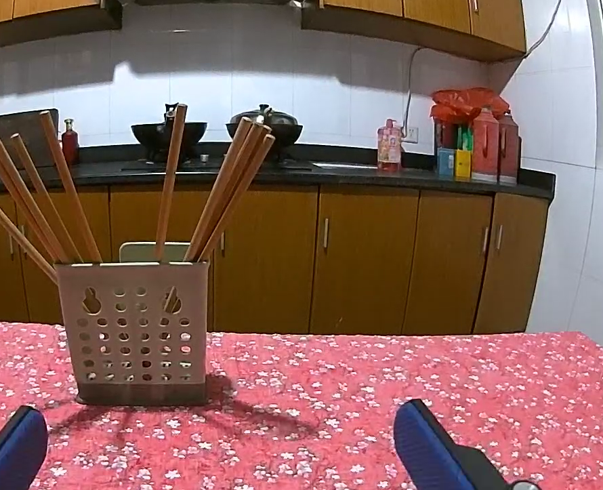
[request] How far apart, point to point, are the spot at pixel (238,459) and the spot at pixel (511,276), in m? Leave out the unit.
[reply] 1.84
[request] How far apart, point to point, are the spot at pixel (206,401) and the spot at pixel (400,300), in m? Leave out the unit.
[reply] 1.44
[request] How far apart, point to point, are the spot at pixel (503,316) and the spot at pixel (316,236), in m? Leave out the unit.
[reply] 1.05
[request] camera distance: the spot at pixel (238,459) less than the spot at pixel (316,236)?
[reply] Yep.
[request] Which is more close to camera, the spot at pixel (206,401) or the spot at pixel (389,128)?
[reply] spot at pixel (206,401)
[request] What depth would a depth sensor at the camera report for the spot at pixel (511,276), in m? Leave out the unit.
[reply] 1.81
